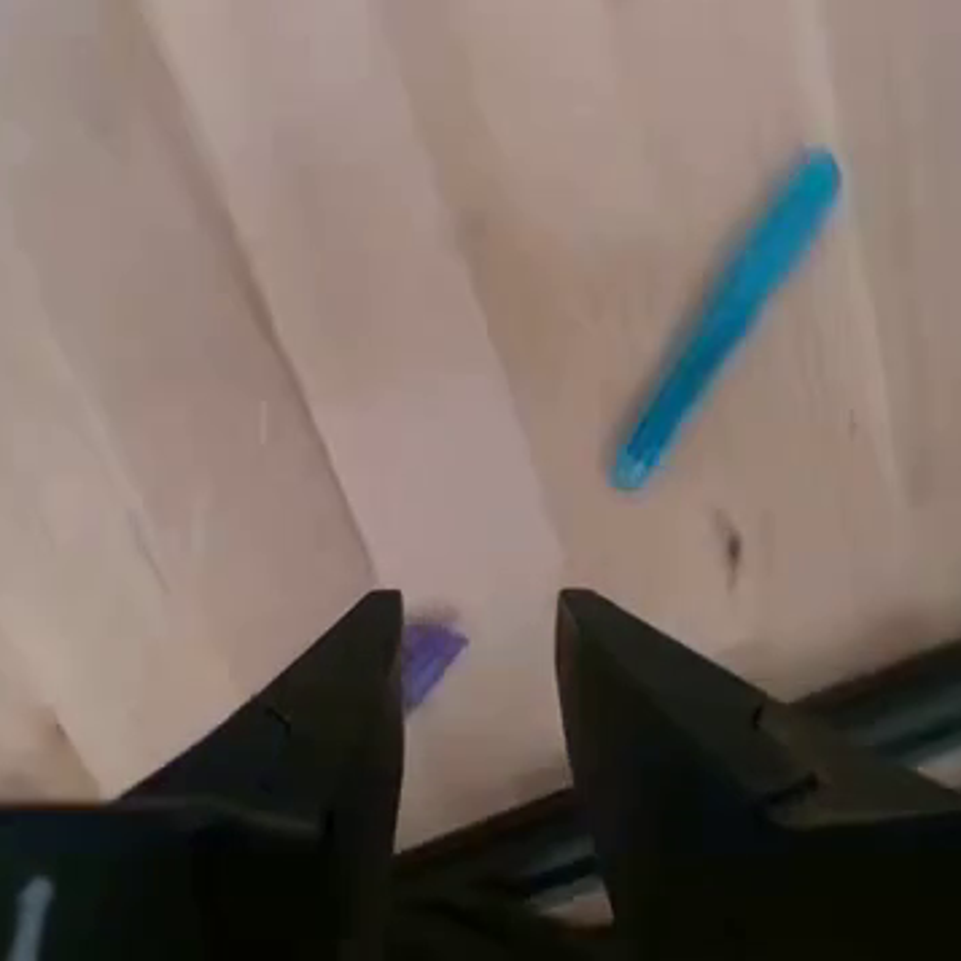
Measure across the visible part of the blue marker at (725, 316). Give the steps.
Actual size ≈ 9.1 cm
Endpoints: (611, 480), (836, 160)
Size in pixels = √((836 − 611)² + (480 − 160)²) = 391 px
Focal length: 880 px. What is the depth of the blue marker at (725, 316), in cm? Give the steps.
Depth = focal length × actual size / size in pixels = 880 × 9.1 / 391 = 20.5 cm
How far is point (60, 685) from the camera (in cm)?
22.1
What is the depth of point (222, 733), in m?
0.069
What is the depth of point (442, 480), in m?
0.217
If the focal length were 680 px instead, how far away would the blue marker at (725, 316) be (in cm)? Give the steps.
Depth = focal length × actual size / size in pixels = 680 × 9.1 / 391 = 15.8 cm
